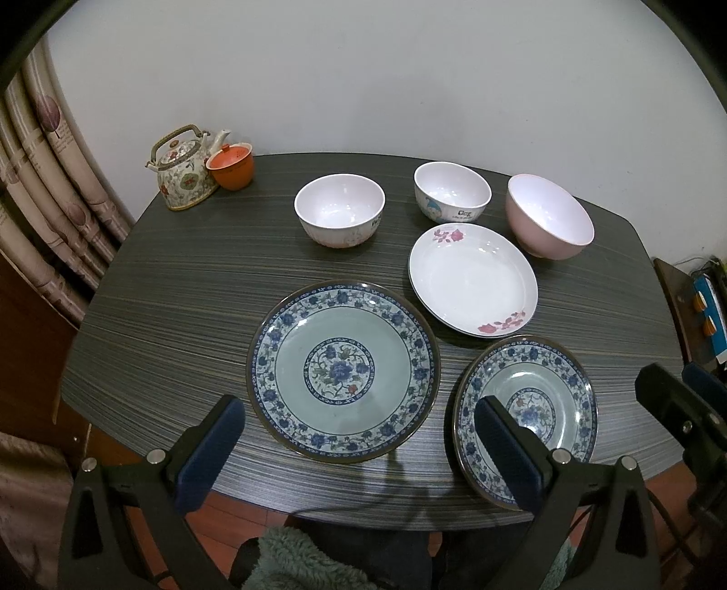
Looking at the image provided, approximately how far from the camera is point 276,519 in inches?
29.14

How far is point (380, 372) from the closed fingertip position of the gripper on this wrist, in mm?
155

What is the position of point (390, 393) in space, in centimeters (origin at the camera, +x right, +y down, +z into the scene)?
(3.1, 8.0, 27.1)

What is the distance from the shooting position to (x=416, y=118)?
407mm

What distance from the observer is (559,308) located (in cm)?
31.8

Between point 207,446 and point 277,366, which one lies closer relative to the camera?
point 207,446

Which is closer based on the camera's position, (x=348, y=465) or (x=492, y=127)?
(x=348, y=465)

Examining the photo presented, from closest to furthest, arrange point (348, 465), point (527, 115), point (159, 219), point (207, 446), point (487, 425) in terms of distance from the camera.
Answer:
point (207, 446) < point (487, 425) < point (348, 465) < point (527, 115) < point (159, 219)

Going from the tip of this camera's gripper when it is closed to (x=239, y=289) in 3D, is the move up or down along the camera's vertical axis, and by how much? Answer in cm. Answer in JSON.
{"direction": "up", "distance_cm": 6.5}

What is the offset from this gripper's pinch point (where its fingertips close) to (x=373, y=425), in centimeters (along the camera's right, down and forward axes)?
(1.3, 7.3, 12.4)

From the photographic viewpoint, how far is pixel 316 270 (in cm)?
34.8

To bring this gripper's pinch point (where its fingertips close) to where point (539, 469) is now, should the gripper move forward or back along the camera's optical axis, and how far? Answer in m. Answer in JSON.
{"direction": "back", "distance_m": 0.071}

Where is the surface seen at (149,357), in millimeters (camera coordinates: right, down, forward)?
(-275, 59, 291)

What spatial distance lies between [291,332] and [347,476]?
0.531ft

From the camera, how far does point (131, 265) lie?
1.211 ft

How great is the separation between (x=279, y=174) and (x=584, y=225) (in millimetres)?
519

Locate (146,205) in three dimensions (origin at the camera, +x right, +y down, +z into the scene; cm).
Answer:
(-65.2, -32.9, 63.0)

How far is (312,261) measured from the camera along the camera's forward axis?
35.6 cm

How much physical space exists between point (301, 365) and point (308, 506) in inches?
5.75

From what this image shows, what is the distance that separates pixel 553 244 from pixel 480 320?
0.142 meters

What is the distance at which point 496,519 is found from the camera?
203mm

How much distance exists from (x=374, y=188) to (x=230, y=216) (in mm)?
239

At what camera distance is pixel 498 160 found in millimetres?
444

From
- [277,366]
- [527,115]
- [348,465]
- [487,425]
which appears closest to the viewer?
[487,425]

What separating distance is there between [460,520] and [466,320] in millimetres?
219

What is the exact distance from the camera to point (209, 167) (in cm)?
38.5

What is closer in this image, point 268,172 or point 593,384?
point 593,384
